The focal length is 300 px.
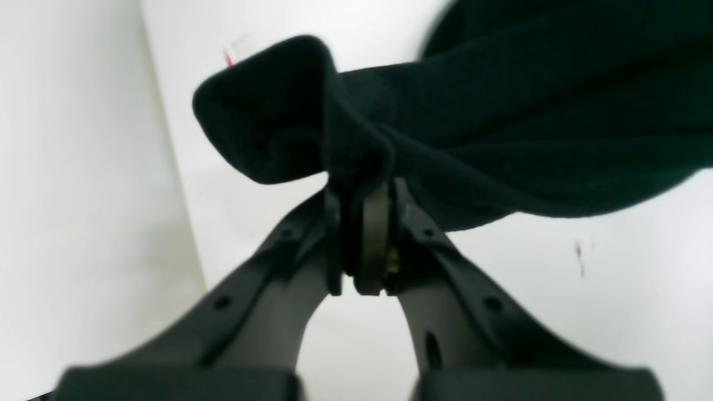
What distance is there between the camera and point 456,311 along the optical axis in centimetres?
6.4

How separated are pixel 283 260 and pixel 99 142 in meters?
0.559

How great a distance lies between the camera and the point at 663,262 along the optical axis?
0.198 metres

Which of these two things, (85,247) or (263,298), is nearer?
(263,298)

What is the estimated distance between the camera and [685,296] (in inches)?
7.62

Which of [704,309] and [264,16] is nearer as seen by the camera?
[704,309]

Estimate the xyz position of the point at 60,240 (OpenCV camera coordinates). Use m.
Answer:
(-0.442, 0.054, 0.435)

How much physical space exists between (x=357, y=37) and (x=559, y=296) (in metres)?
0.281

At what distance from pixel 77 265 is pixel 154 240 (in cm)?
10.4

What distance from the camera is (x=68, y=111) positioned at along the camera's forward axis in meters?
0.437

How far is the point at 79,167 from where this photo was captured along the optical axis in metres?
0.448

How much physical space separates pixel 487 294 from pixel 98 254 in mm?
604

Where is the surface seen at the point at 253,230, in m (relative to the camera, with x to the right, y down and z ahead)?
(-0.136, 0.033, 0.376)

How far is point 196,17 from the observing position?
0.403 metres

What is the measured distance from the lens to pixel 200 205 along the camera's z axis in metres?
0.428

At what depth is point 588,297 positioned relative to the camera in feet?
0.722

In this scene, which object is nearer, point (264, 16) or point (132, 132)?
point (264, 16)

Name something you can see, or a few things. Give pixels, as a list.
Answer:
- t-shirt [501, 122]
